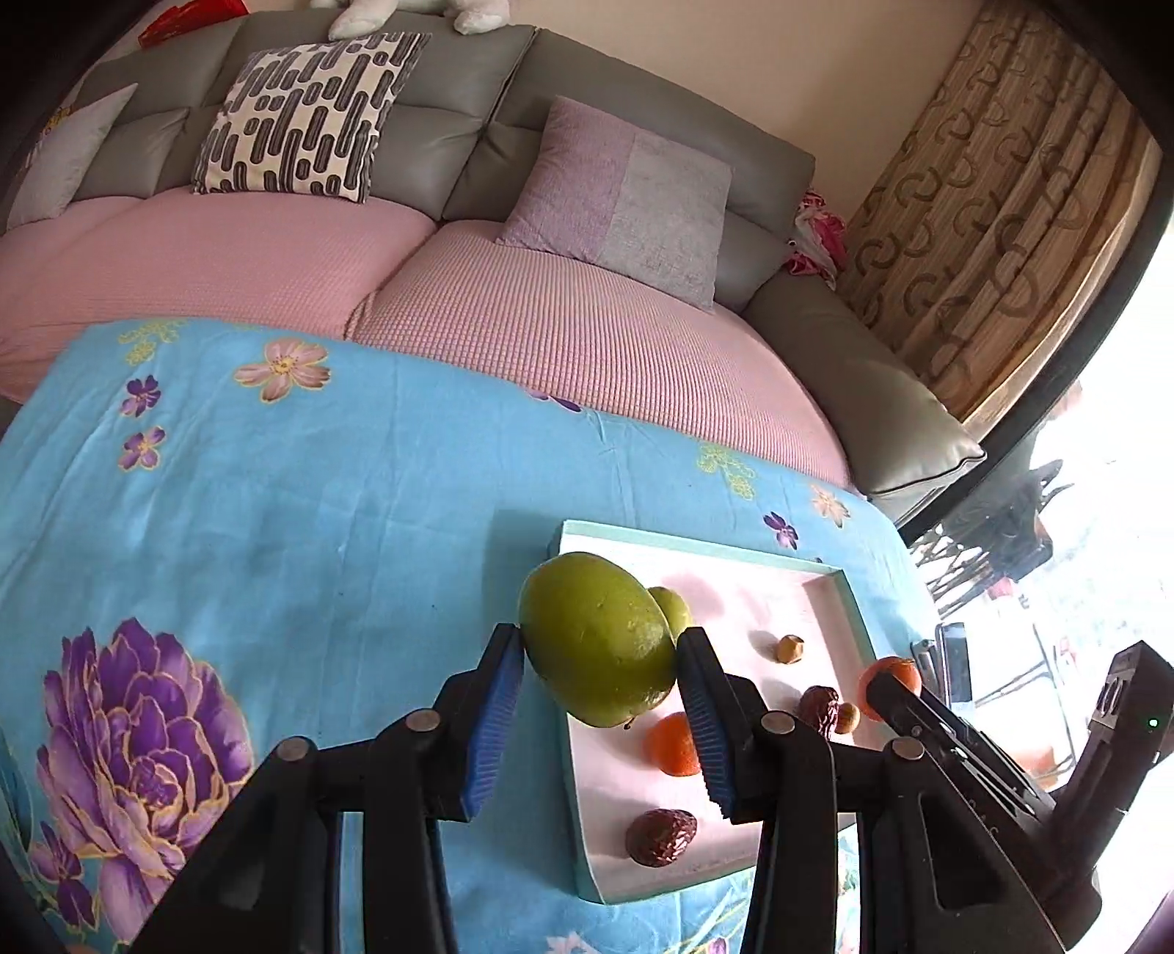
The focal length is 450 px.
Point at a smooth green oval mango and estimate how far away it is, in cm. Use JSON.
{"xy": [599, 639], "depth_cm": 10.5}
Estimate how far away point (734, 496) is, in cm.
43.8
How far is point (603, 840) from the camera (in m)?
0.20
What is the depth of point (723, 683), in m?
0.08
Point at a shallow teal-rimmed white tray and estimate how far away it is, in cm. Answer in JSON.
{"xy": [844, 588], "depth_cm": 38.8}
